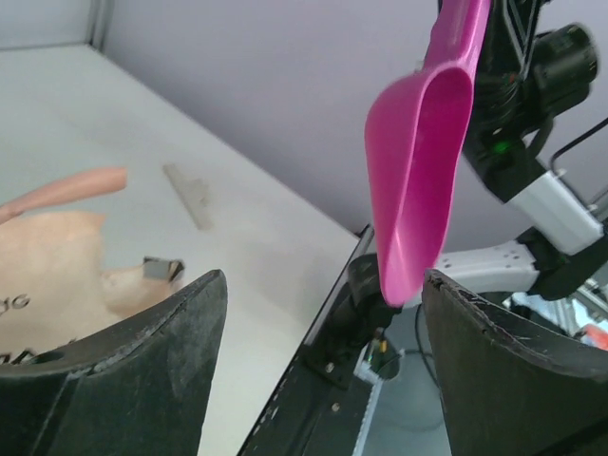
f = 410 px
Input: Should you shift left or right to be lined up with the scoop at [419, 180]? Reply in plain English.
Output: The scoop at [419, 180]? right.
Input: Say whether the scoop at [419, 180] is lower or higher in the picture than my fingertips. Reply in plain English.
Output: In the picture, the scoop at [419, 180] appears higher than the fingertips.
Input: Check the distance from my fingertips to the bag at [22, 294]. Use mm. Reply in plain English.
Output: Around 171 millimetres, I'd say.
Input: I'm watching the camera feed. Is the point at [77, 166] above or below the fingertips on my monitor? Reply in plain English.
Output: In the picture, the point at [77, 166] is above the fingertips.
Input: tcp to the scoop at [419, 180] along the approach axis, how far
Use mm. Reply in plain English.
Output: It's 72 millimetres.
